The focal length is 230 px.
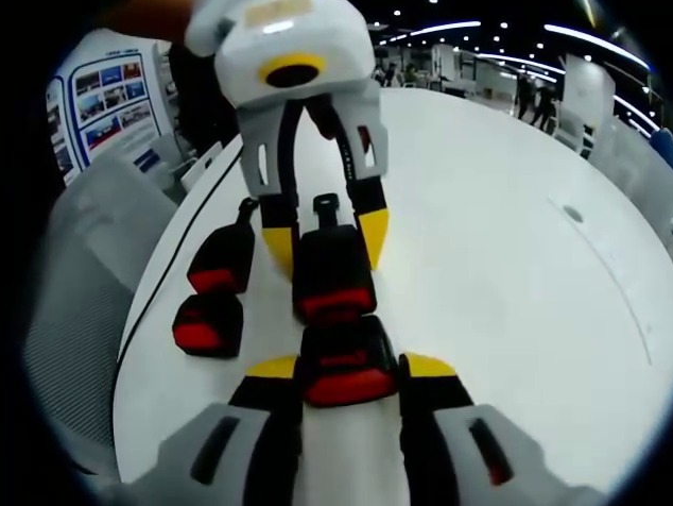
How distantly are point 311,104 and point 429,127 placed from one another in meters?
0.439

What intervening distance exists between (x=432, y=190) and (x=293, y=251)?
0.183 meters

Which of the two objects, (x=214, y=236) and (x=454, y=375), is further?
(x=214, y=236)

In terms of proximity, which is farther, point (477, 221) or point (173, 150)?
point (173, 150)

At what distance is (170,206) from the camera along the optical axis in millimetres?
319

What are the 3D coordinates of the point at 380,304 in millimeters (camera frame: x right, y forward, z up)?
(31, 152, -36)

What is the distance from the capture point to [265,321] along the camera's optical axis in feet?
0.506

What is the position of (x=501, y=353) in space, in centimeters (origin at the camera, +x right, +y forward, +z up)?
(10.9, 10.8, -6.6)

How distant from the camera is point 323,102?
124 mm

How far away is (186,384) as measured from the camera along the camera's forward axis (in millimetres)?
120

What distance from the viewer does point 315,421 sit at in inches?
4.02

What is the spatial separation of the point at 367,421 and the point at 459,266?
134 millimetres

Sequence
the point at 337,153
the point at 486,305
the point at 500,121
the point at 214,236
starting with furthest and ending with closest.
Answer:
the point at 500,121 → the point at 337,153 → the point at 214,236 → the point at 486,305

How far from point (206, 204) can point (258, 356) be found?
270 millimetres

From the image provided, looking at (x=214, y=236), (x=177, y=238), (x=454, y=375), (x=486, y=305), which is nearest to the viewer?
(x=454, y=375)

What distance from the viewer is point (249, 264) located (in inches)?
7.38

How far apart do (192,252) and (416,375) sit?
0.257 m

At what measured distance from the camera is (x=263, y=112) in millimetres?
113

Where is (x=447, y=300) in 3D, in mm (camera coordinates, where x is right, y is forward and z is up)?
(79, 145, -34)

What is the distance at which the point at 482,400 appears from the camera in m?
0.091

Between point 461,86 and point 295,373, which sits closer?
point 295,373

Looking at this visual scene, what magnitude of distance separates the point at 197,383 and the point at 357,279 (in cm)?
14.0

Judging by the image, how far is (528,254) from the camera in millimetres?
157
